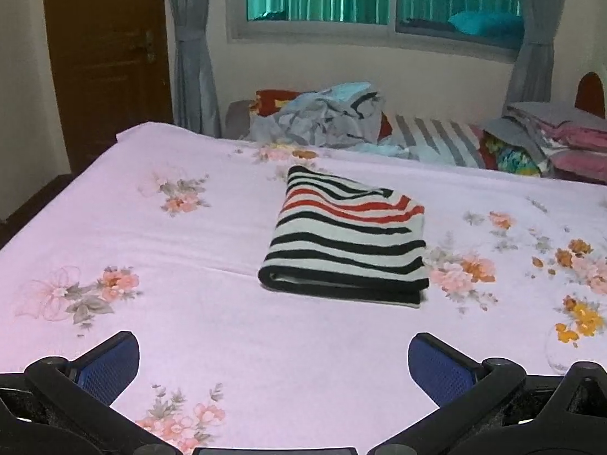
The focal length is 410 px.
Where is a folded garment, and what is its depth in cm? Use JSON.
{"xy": [348, 236], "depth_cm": 61.2}
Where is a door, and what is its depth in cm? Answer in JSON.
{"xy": [105, 21], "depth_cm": 192.6}
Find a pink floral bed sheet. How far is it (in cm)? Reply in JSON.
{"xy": [187, 335], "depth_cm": 49.5}
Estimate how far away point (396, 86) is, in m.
2.008
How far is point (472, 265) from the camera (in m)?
0.612
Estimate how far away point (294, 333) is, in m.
0.505
